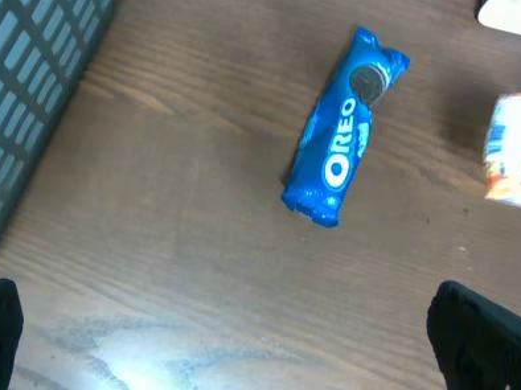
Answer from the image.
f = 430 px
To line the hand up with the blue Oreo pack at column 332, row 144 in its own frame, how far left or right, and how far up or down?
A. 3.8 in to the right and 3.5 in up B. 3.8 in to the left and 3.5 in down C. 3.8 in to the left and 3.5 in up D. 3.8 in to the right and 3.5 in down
D.
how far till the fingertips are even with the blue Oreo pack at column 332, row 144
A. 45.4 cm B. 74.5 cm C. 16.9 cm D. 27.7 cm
D.
